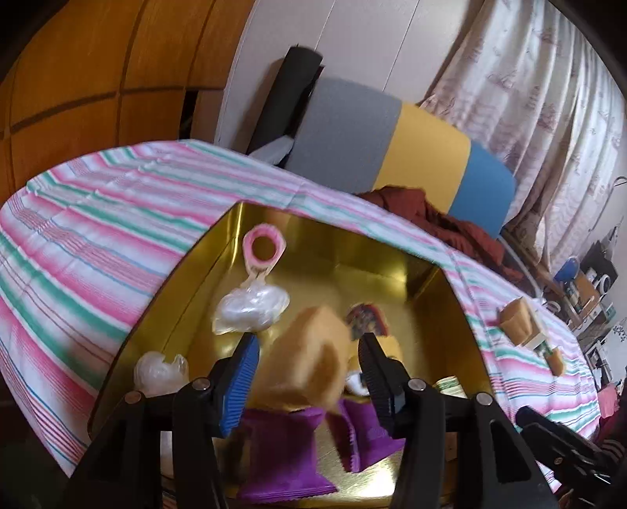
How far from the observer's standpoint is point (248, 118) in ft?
3.535

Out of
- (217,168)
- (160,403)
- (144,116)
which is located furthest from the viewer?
(144,116)

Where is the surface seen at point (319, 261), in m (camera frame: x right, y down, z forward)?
(0.014, -0.015, 0.295)

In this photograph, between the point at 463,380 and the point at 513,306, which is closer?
the point at 463,380

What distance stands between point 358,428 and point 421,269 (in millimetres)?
225

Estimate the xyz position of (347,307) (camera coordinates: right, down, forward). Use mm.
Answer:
(41, 36, 250)

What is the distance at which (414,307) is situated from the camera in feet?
0.937

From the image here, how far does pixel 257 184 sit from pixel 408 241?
303 millimetres

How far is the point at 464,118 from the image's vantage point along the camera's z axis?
2.795 ft

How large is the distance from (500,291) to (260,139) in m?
1.075

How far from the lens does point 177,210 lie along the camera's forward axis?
0.969 ft

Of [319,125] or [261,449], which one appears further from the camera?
[319,125]

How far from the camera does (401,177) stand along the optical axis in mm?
901

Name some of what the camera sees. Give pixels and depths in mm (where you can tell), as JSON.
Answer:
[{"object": "gold tray", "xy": [396, 266], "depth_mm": 297}, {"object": "pink curler", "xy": [264, 248], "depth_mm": 203}, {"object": "tan sponge", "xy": [309, 368]}]

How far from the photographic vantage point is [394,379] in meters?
0.080

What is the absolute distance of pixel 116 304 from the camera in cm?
16.6

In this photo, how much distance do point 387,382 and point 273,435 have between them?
74 millimetres

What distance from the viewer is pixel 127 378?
0.326ft
